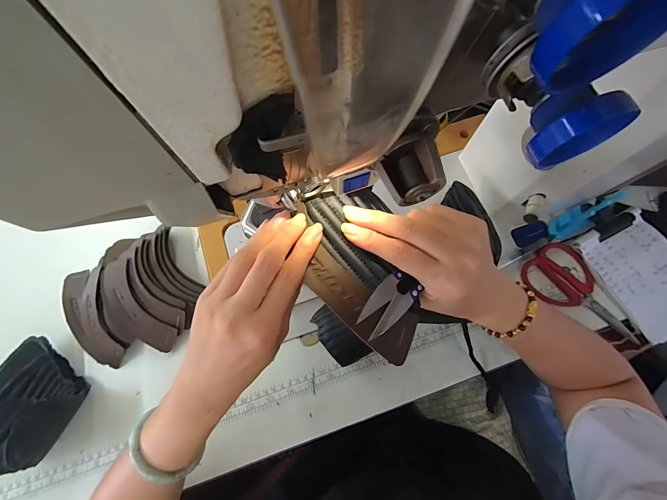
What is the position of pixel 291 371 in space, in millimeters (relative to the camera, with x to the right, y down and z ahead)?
(-52, 150, 372)

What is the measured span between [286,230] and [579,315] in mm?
394

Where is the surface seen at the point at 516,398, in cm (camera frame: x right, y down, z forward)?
(31.3, 25.4, 51.6)

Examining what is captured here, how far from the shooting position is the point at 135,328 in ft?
1.234

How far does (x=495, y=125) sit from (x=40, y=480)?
657 mm

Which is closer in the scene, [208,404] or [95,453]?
[208,404]

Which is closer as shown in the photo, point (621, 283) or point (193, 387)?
point (193, 387)

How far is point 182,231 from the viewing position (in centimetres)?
45.4

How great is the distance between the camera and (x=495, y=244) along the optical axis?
0.366 meters

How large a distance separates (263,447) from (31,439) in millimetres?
221

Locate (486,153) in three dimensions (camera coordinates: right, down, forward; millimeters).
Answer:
(197, -124, 387)

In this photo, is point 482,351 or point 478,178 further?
point 478,178

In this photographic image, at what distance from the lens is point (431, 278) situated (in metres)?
0.200

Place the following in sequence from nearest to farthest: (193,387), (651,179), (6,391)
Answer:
(193,387), (6,391), (651,179)

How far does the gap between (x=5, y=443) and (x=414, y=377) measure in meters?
0.404

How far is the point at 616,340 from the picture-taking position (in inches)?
15.06

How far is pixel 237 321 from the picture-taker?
186 millimetres

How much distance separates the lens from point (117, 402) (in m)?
0.366

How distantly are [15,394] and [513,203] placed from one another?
0.628 metres

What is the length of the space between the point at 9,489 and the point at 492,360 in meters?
0.563

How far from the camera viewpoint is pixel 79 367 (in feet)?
1.239

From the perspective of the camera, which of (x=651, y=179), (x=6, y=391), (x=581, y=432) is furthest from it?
(x=651, y=179)

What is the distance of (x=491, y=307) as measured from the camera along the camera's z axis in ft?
0.795
